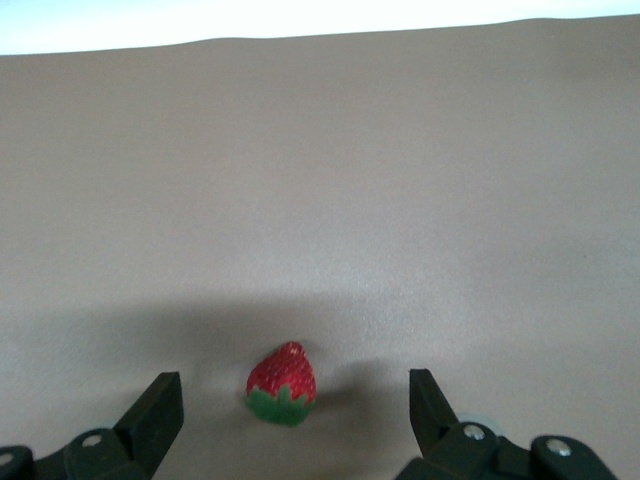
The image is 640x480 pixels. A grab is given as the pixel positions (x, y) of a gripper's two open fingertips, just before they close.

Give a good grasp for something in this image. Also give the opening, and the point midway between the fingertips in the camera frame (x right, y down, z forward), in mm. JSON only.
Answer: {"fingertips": [[226, 369], [337, 394]], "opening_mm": 53, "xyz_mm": [-19, 65, 179]}

